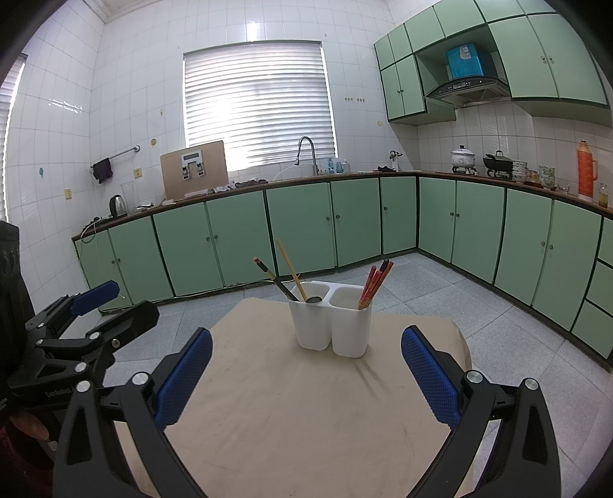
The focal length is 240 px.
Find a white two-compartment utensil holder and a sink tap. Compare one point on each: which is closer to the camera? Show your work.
White two-compartment utensil holder: at (335, 318), depth ~ 39.5 cm
Sink tap: at (297, 163), depth ~ 186.8 cm
Comparison: 39.5 < 186.8
Closer: white two-compartment utensil holder
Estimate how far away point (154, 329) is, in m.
1.372
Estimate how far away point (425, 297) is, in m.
1.438
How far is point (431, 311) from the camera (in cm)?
128.2
